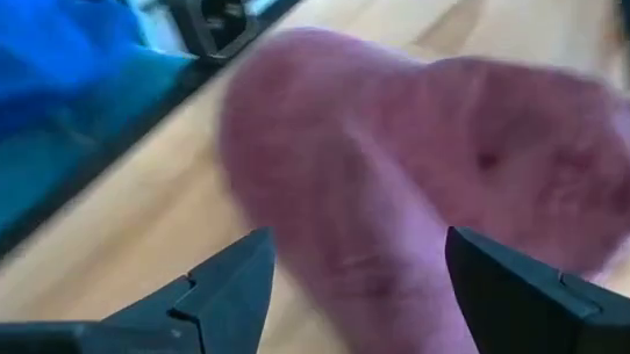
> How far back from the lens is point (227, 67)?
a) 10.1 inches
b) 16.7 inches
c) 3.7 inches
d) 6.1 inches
a
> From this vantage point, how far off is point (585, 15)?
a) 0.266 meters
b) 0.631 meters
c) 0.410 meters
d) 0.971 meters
a
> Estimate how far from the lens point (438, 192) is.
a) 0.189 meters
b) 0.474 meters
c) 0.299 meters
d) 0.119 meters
a
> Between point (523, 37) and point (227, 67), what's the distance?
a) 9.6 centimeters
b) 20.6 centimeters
b
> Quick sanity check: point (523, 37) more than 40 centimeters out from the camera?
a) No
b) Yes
a
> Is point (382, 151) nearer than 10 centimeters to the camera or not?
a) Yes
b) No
b
